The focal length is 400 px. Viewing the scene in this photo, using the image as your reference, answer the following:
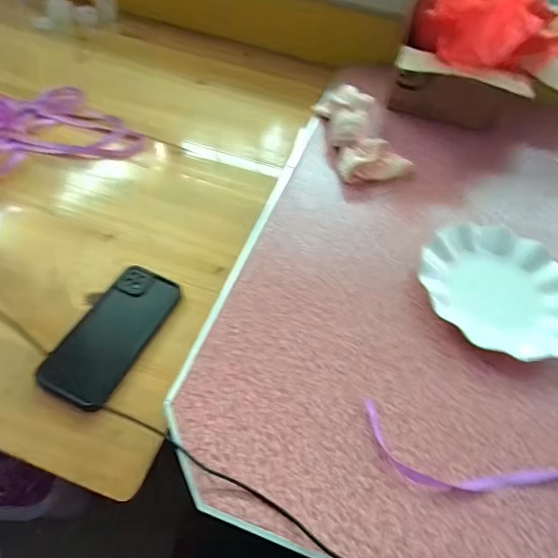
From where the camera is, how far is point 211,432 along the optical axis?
1.209 ft

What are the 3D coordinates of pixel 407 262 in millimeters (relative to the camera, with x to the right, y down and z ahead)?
(163, -21, 512)

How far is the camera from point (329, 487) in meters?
0.350

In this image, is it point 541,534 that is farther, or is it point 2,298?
point 2,298

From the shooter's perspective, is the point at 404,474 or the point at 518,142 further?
the point at 518,142

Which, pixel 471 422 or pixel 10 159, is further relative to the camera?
pixel 10 159

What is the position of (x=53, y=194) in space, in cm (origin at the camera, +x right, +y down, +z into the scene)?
(-34.6, -13.0, 61.9)

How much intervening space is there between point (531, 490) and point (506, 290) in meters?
0.219

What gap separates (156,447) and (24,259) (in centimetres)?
28.3

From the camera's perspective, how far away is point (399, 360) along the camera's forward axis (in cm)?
42.5

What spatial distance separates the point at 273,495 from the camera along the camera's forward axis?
34.4cm

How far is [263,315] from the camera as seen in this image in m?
0.447

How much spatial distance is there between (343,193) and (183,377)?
0.340 m

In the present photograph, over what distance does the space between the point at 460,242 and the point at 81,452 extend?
48.0 centimetres

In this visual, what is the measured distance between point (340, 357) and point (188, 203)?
310mm

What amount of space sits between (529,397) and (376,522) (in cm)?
20.8

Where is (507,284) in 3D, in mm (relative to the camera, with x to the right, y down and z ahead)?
(277, 7, 488)

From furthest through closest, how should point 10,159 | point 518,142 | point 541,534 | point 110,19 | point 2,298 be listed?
point 110,19 > point 518,142 > point 10,159 > point 2,298 > point 541,534

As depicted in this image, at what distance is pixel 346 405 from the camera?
1.292 feet

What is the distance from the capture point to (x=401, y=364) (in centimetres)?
42.3

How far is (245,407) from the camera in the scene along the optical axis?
0.387m

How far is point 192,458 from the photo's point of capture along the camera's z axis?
352 millimetres

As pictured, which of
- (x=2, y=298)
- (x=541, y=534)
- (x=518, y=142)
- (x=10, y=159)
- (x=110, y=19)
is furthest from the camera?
(x=110, y=19)
